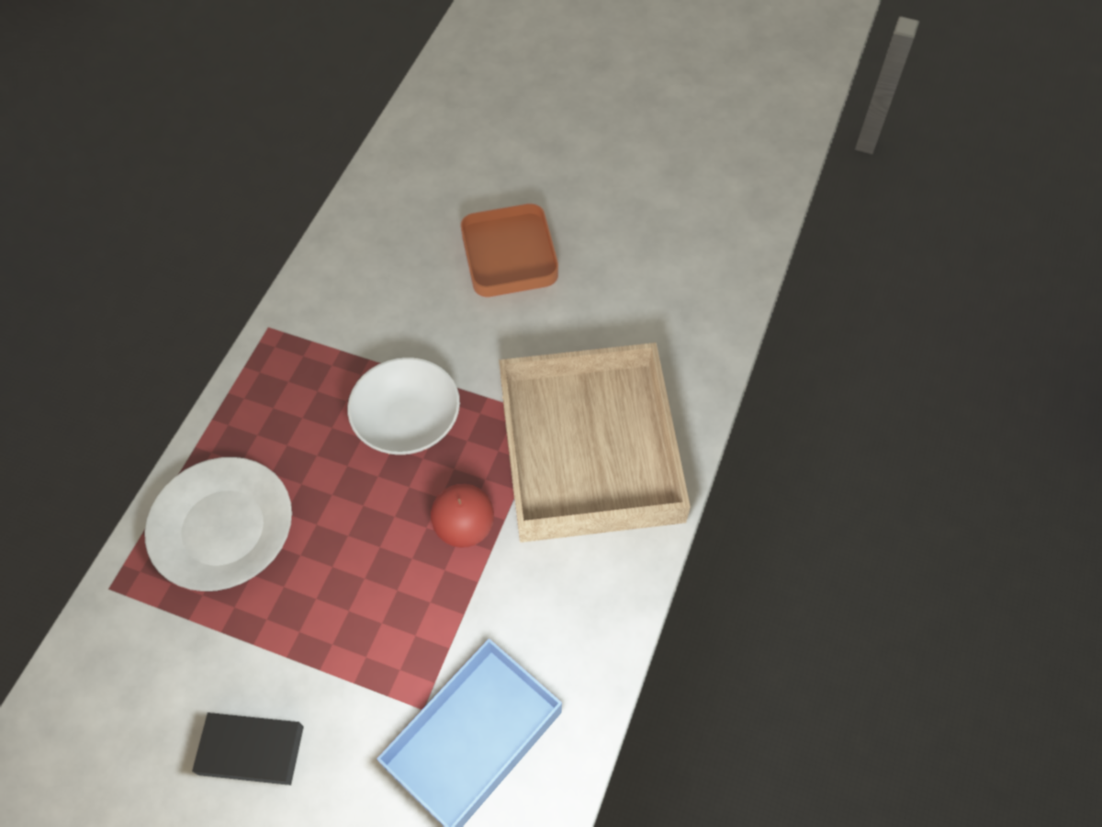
> depth of the tray @ 591,443
1.39m
> Is the box @ 248,748 more remote from the camera than the spot at pixel 802,710? Return a boolean.
false
> Which is further into the scene, the plate @ 218,524 or the spot at pixel 714,540?
the spot at pixel 714,540
> Which is farther from the spot the photo was taken from, the spot at pixel 330,814 or the spot at pixel 638,488?
the spot at pixel 638,488
> how far past the spot at pixel 564,361 is the spot at pixel 662,819, depth-wise
0.55m
> What's the z-distance of the spot at pixel 732,442 from the camera?
2.35m
